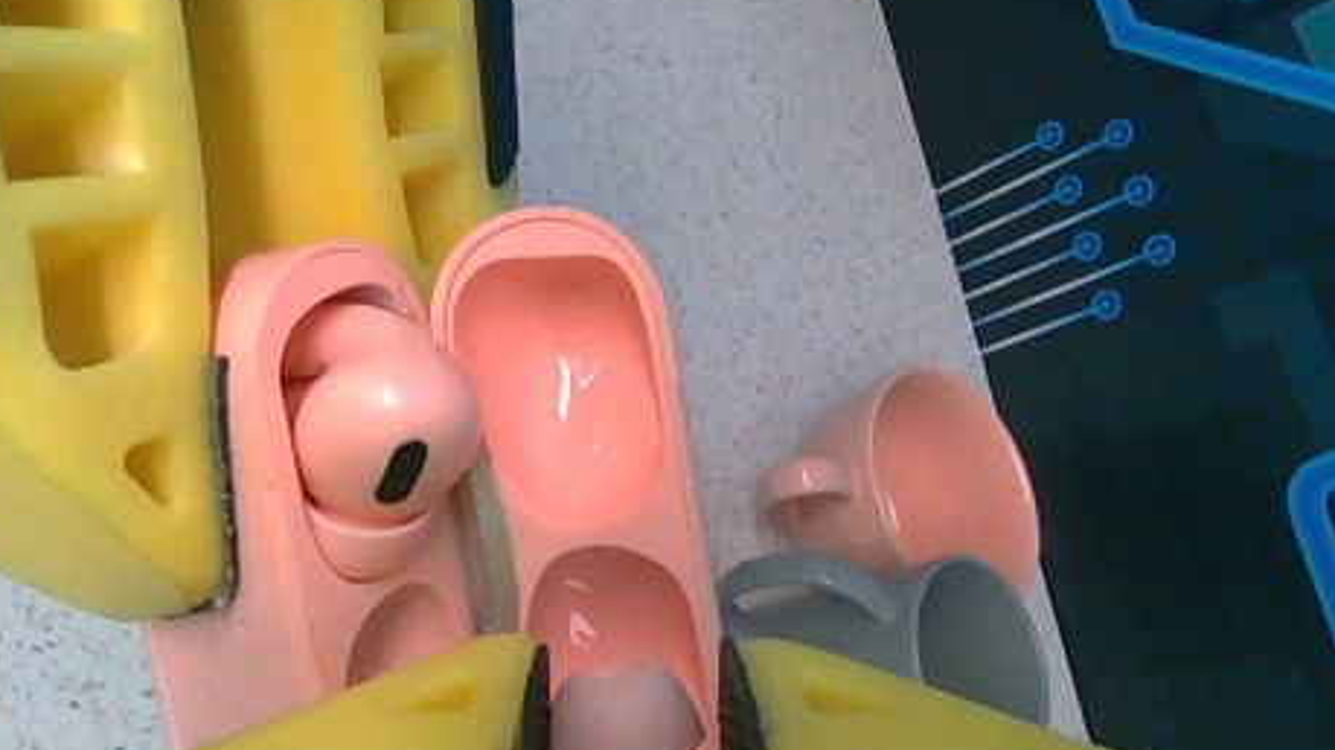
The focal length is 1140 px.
Taking error as where the robot ended minus where it should be, in image x increasing rightward: if it should be at the pink mug but ended at the pink earbud located at (x=379, y=402), is the error positive or negative?
=> negative
If they were exactly equal in size, which would fill more of the frame: the pink mug or the pink earbud located at (x=379, y=402)?
=> the pink earbud
If the wrist camera rolled 180 degrees about its lens axis, on which side of the pink mug would the pink earbud located at (x=379, y=402) appear, left or right?
=> right
Suppose someone stood far beyond both objects, looking straight back toward the camera. Which would be farther from them, the pink earbud located at (x=379, y=402) or the pink mug?
=> the pink earbud
